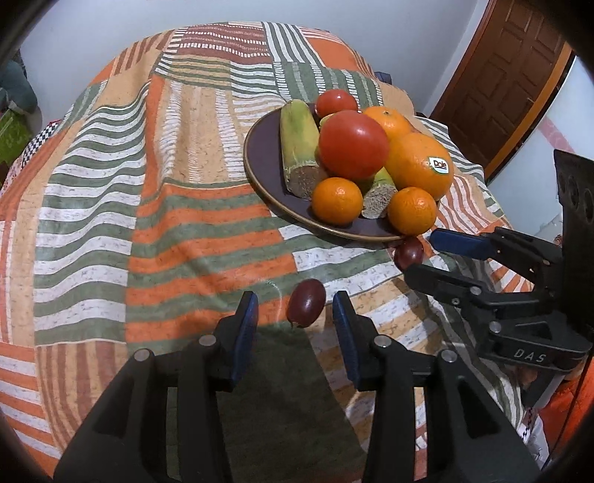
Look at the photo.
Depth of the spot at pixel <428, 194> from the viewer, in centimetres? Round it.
15 centimetres
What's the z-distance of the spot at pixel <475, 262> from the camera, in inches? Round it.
7 inches
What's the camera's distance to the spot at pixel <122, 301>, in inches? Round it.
4 inches
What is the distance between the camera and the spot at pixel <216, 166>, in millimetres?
177 millimetres
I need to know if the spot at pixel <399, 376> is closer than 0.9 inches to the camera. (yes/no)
no
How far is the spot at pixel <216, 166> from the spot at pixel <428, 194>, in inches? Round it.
7 inches
